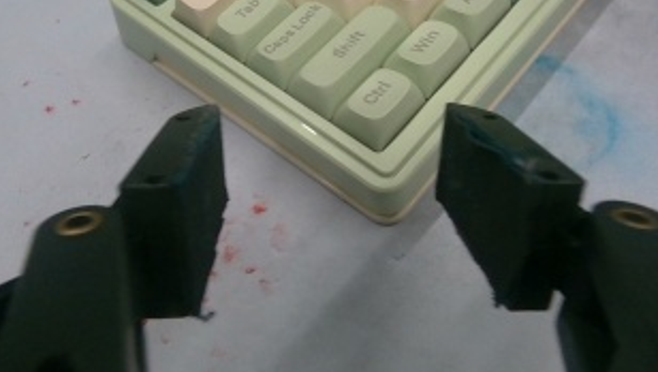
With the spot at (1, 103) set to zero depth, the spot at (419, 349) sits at -69 mm.
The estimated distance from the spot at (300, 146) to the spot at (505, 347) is 80 mm.
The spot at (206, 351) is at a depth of 134 mm.
